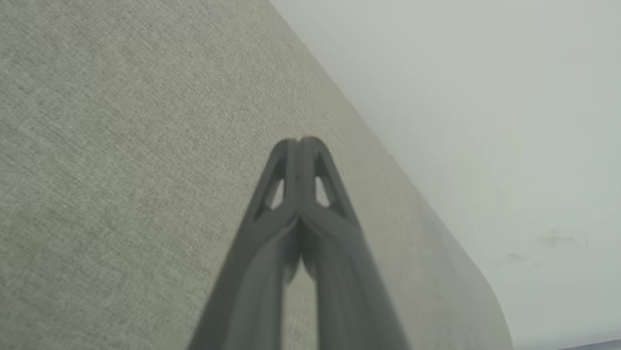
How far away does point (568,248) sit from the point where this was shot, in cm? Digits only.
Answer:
94.7
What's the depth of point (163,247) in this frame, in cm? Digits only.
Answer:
20.8
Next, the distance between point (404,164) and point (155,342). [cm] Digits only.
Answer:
66.6
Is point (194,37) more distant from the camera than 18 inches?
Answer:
no
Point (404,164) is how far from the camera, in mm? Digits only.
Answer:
806
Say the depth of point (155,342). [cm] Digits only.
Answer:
19.2
